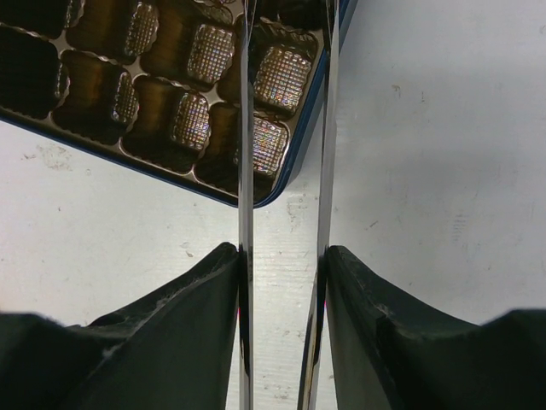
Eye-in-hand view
sensor-to-spot at (x=3, y=219) distance:
288 mm
the dark blue gridded box at (x=101, y=77) / the spot at (x=351, y=371) distance:
222 mm
est. distance the spot at (x=314, y=178) to the spot at (x=304, y=79):
60 mm
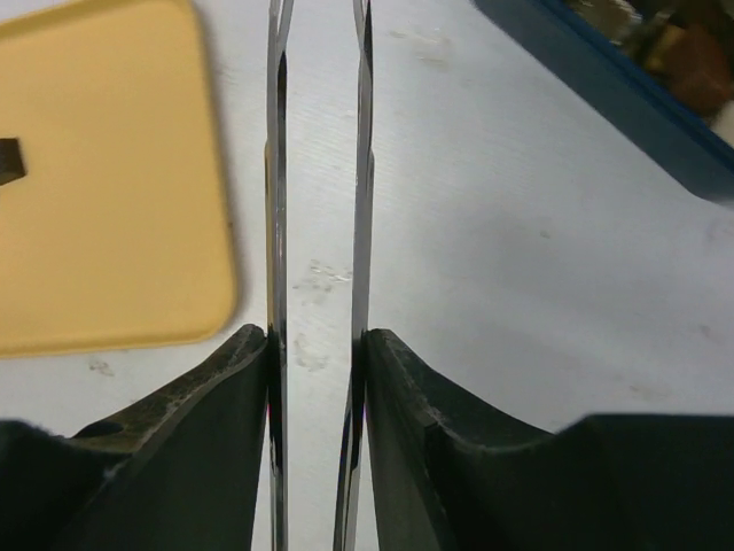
sensor-to-dark blue gridded box at (x=646, y=109) distance:
222 mm
the spot at (x=190, y=309) / the dark blue gridded box at (x=646, y=109) distance:
266 mm
est. distance the spot at (x=663, y=273) to the spot at (x=208, y=142):
265 mm
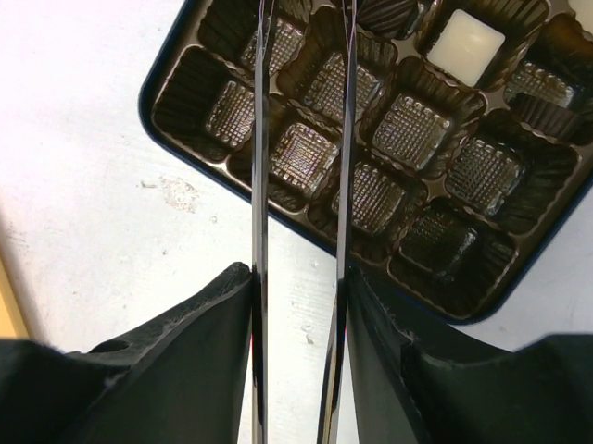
sensor-to-spot at (x=414, y=163) distance:
213 mm
the spot at (x=332, y=290) / the dark blue box at (x=473, y=315) distance:
85 mm
est. distance the spot at (x=414, y=163) to the spot at (x=19, y=234):
256 mm
